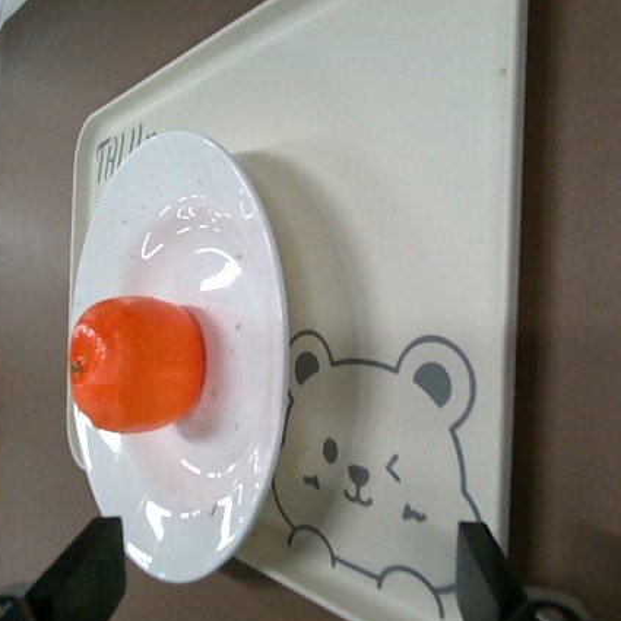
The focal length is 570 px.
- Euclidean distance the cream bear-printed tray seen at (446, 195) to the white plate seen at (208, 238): 14.9cm.
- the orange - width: 6.6cm.
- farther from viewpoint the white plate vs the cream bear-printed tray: The white plate.
